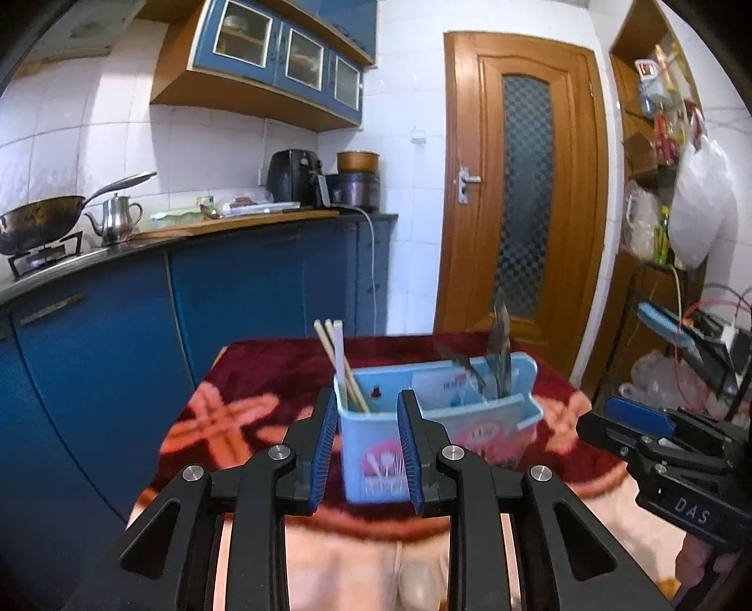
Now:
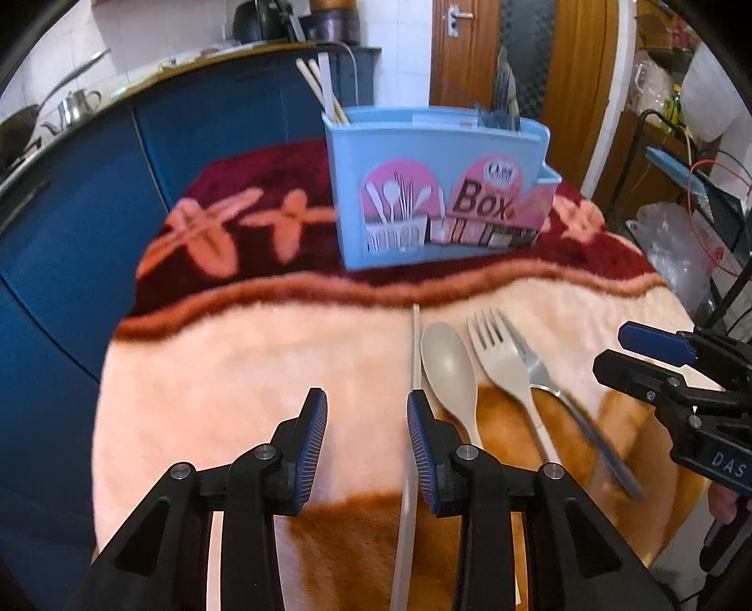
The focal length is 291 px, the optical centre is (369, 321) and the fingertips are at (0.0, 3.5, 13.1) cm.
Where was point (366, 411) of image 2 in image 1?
out of view
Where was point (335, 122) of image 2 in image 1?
[344, 404]
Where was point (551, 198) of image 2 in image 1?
[531, 431]
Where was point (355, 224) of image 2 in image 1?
[356, 475]
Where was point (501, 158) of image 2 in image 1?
[483, 423]
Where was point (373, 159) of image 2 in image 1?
[373, 439]
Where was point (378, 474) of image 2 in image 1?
out of view
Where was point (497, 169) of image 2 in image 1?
[479, 433]
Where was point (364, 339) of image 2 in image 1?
[355, 566]
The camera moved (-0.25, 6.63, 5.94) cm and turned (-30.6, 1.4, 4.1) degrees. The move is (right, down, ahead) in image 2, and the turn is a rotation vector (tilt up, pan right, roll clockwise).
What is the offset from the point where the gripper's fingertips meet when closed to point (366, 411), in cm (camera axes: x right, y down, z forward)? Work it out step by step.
In image 1: out of view, so can't triangulate
Depth by eye: about 14.7 cm
Right of the camera: about -0.2 cm
Down from the camera: about 4.7 cm
From the fingertips = (right, down, depth) - fingertips = (-0.2, 4.7, 14.7) - (0.0, 3.5, 13.1) = (-0.2, 1.2, 1.6) cm
Between the fingers? maybe
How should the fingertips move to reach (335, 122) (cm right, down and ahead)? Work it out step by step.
In image 1: (344, 404)
Lens distortion: too large to triangulate
Depth by eye: about 16.3 cm
Right of the camera: about -2.3 cm
Down from the camera: about -13.5 cm
From the fingertips = (right, down, depth) - fingertips = (-2.3, -13.5, 16.3) - (0.0, 3.5, 13.1) = (-2.3, -17.0, 3.2) cm
Between the fingers? no
